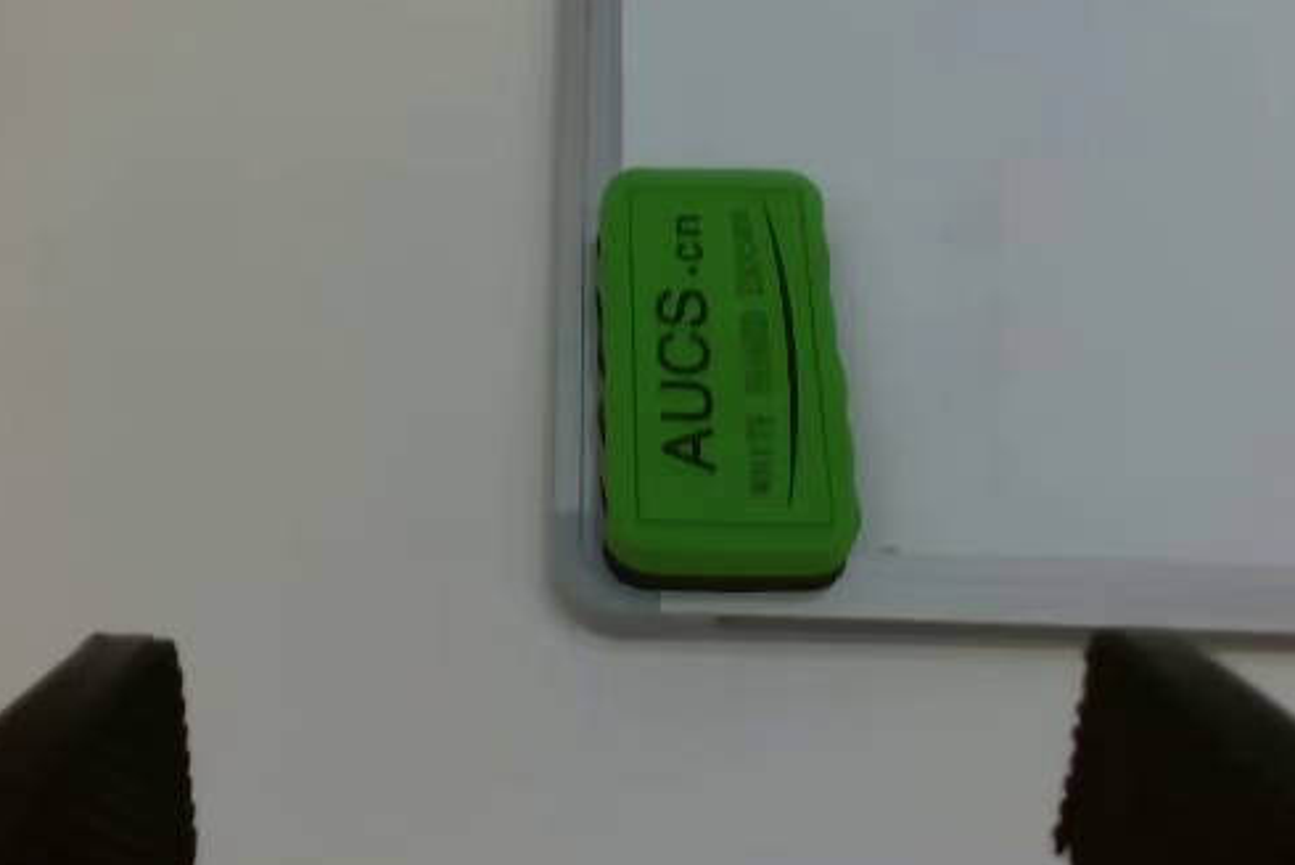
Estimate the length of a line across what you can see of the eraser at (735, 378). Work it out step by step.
Real span ~ 5.8 cm
Endpoints: (602, 382), (843, 376)
Apparent span = sqrt((843 - 602)**2 + (382 - 376)**2) = 241 px
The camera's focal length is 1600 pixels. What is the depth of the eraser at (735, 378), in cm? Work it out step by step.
Distance = focal length * real span / apparent span = 1600 * 5.8 / 241 = 38.5 cm
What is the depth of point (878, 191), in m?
0.455
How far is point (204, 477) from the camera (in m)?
0.394
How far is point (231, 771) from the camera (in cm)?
35.2
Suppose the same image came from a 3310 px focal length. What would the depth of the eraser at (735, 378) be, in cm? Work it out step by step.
Distance = focal length * real span / apparent span = 3310 * 5.8 / 241 = 79.7 cm
